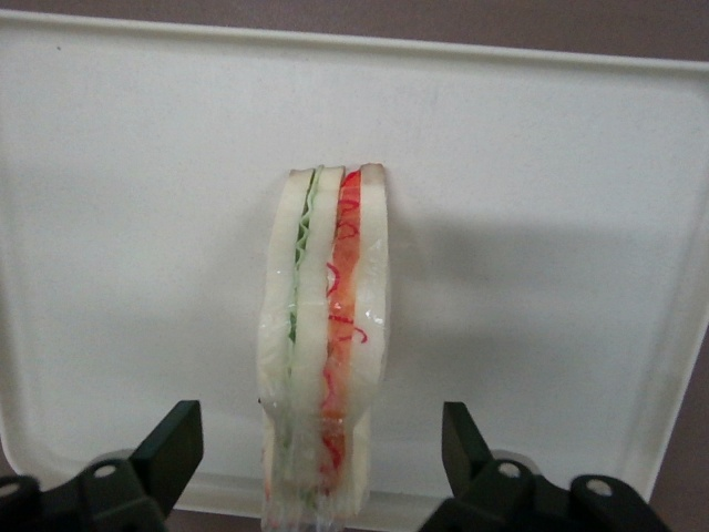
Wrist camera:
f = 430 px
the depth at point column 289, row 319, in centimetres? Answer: Around 14.7 centimetres
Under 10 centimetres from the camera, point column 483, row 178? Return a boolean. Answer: False
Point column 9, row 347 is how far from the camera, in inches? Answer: Around 9.7 inches
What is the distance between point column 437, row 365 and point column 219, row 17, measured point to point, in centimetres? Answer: Around 20.4 centimetres
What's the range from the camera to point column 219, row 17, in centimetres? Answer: Around 19.6 centimetres
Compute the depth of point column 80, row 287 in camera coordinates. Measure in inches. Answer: Around 9.3 inches
